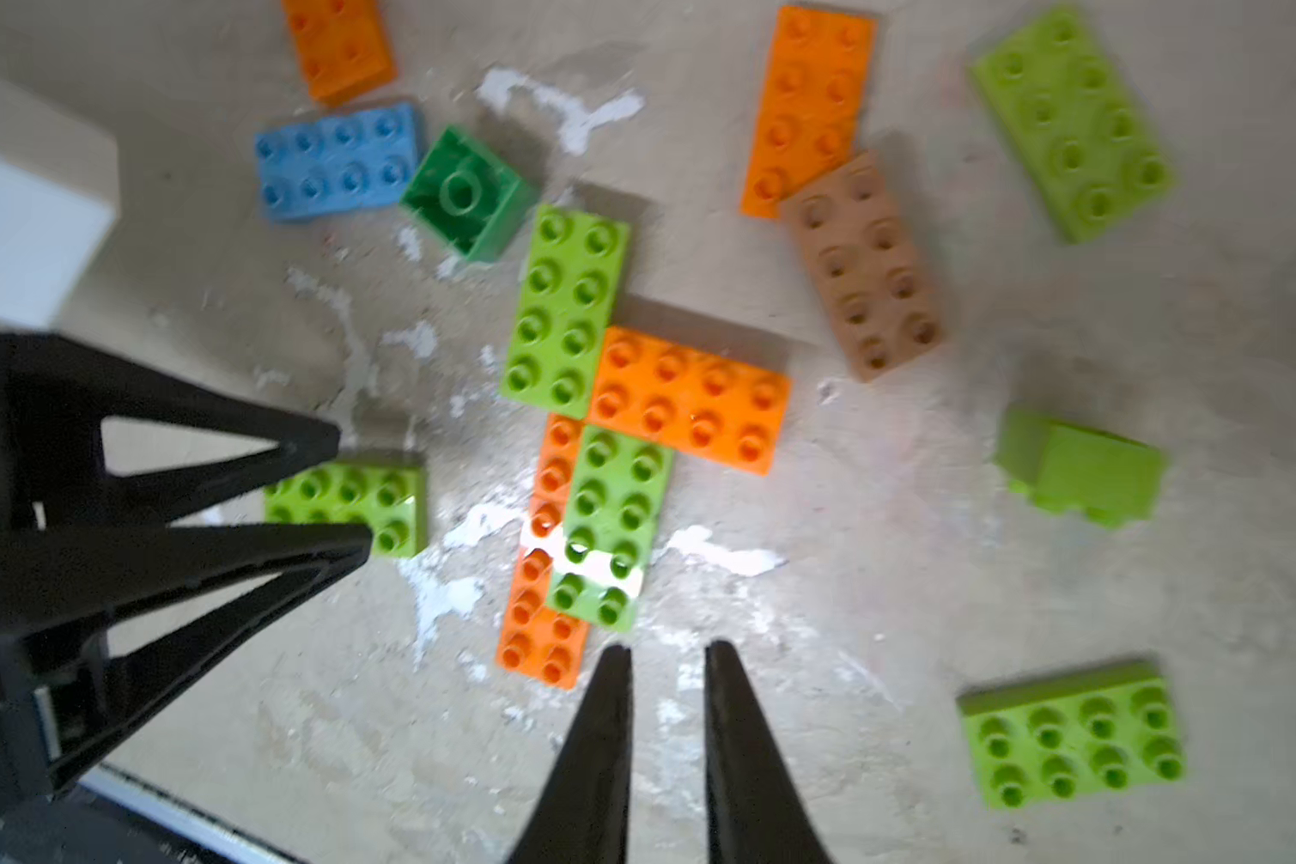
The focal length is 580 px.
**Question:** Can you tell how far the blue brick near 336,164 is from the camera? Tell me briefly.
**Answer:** Looking through the camera, the blue brick near 336,164 is about 21.3 centimeters away.

